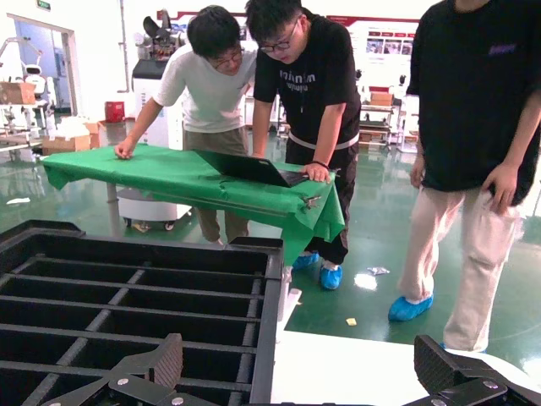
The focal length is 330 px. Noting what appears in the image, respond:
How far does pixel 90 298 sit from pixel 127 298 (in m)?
0.050

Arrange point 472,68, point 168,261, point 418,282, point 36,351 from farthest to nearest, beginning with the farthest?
point 418,282, point 472,68, point 168,261, point 36,351

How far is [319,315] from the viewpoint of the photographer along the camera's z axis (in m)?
1.677

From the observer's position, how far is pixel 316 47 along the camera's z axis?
4.043 feet

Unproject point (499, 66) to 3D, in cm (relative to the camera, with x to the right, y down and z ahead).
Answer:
(68.2, -41.7, 98.4)

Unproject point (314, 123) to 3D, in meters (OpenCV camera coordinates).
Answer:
(0.181, -0.347, 1.417)

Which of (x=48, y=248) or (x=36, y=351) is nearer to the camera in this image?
(x=36, y=351)

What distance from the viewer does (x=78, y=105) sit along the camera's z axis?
6.400 meters

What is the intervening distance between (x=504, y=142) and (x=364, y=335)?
39.55 inches

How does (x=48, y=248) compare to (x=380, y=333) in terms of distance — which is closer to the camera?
(x=48, y=248)

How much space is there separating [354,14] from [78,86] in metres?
5.391

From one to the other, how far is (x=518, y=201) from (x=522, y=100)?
1.068 feet

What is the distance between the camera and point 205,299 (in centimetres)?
44.2

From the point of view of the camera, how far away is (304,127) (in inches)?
57.75

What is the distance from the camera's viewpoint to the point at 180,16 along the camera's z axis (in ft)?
20.407

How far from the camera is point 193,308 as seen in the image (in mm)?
444

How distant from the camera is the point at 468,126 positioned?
1091mm

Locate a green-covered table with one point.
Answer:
(187, 181)
